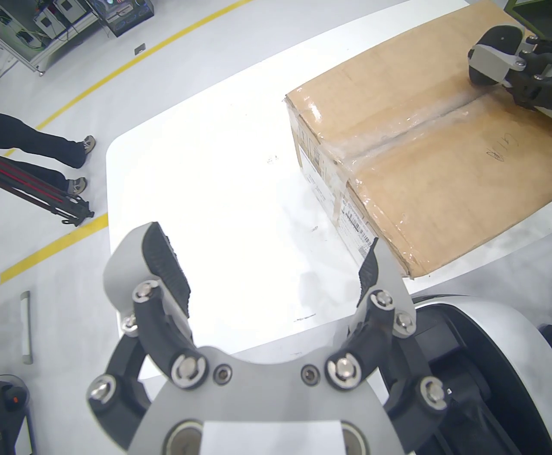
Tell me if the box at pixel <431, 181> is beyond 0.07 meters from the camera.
yes
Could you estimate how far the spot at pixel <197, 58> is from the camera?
~1.452 meters
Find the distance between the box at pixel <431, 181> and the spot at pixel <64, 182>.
~1.877 meters
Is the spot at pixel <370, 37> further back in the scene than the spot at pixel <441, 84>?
yes
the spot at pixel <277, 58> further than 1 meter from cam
no
